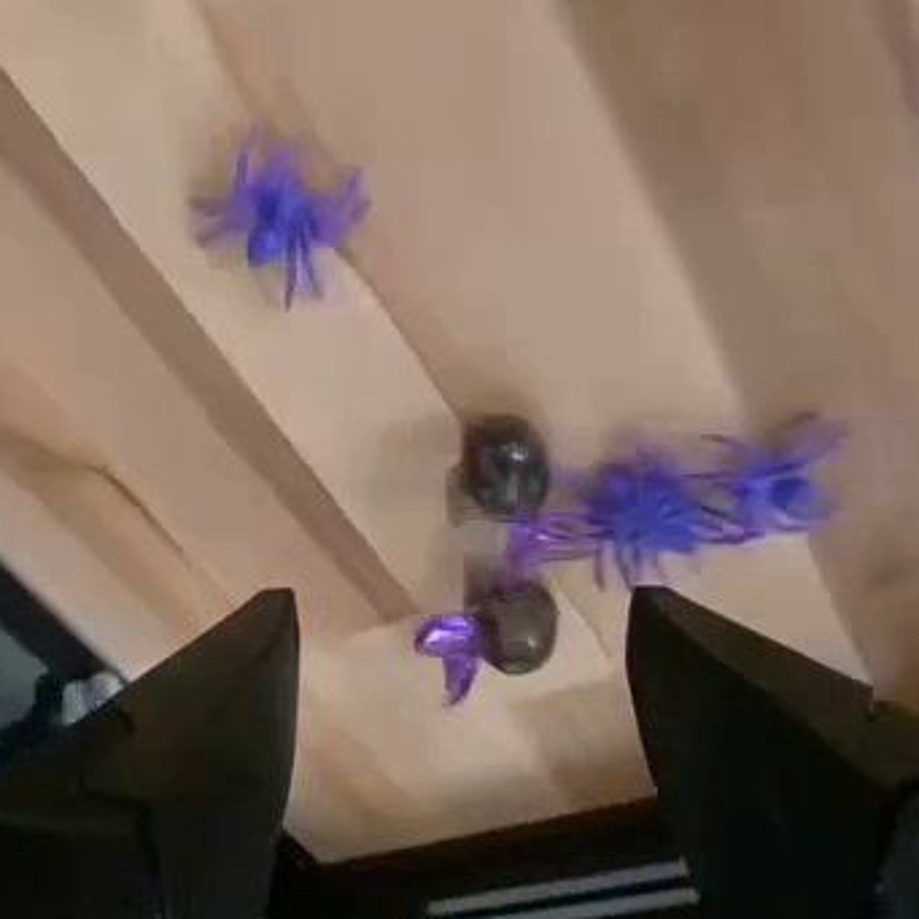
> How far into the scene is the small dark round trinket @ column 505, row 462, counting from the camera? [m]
Approximately 0.180 m.
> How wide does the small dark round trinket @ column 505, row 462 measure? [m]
Approximately 0.018 m.
